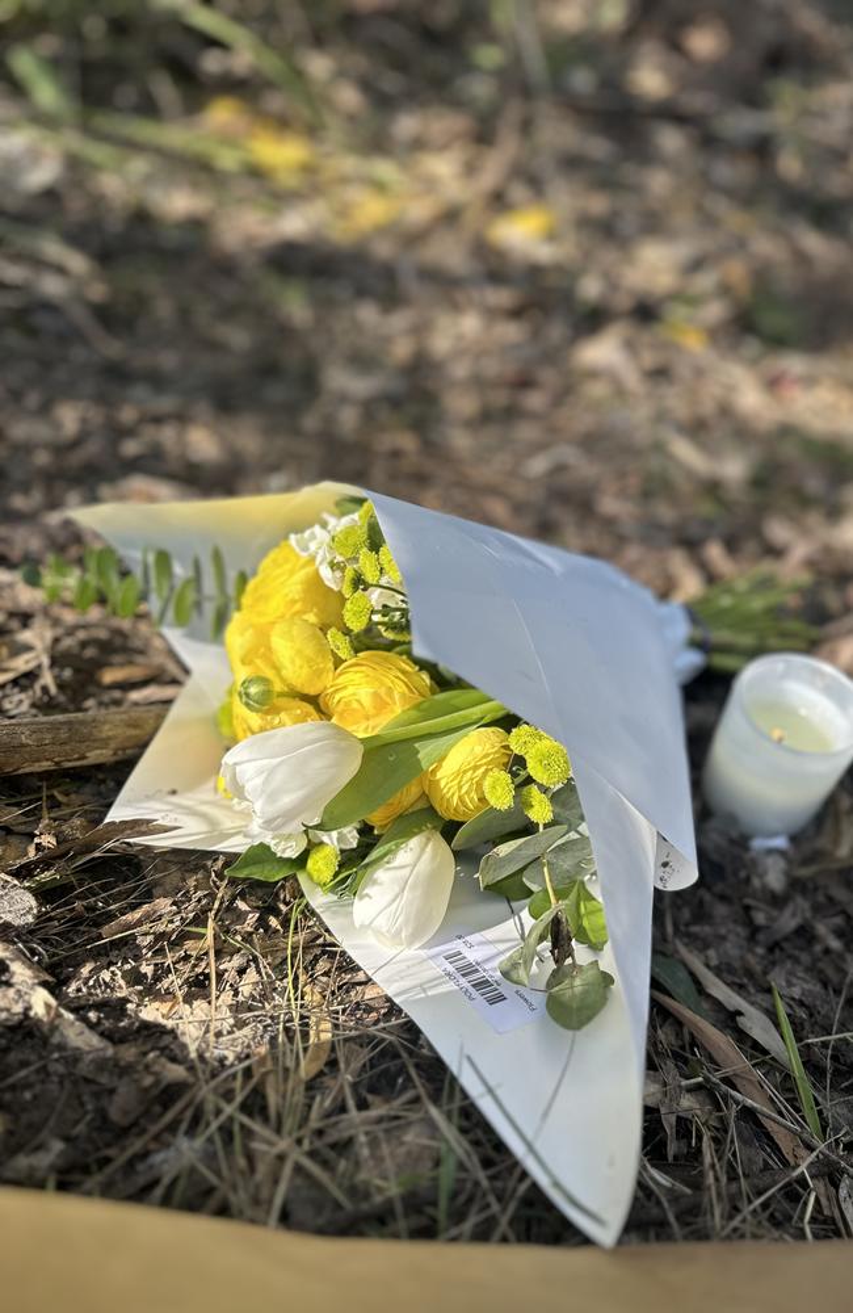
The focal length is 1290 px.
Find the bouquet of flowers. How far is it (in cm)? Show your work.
Location: (438, 777)
Edges: (234, 499), (638, 1161)
Span in pixels = √((638 − 234)² + (1161 − 499)²) = 776 px
True span ≈ 34.2 cm
Distance = focal length × true span / span in pixels = 1290 × 34.2 / 776 = 56.9 cm
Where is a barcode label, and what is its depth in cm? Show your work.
Location: (486, 981)
Edges: (440, 944), (528, 1022)
Span in pixels = √((528 − 440)² + (1022 − 944)²) = 118 px
True span ≈ 5.0 cm
Distance = focal length × true span / span in pixels = 1290 × 5.0 / 118 = 54.7 cm
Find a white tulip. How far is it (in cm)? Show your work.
Location: (291, 774)
Edges: (234, 796), (361, 746)
Span in pixels = √((361 − 234)² + (796 − 746)²) = 136 px
True span ≈ 5.8 cm
Distance = focal length × true span / span in pixels = 1290 × 5.8 / 136 = 55.0 cm
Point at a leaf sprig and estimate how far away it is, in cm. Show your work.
Location: (142, 586)
Edges: (21, 573), (242, 594)
Span in pixels = √((242 − 21)² + (594 − 573)²) = 222 px
True span ≈ 12.2 cm
Distance = focal length × true span / span in pixels = 1290 × 12.2 / 222 = 70.9 cm
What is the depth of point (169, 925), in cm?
58.2
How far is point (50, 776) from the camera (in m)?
0.646
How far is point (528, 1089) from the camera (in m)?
0.515
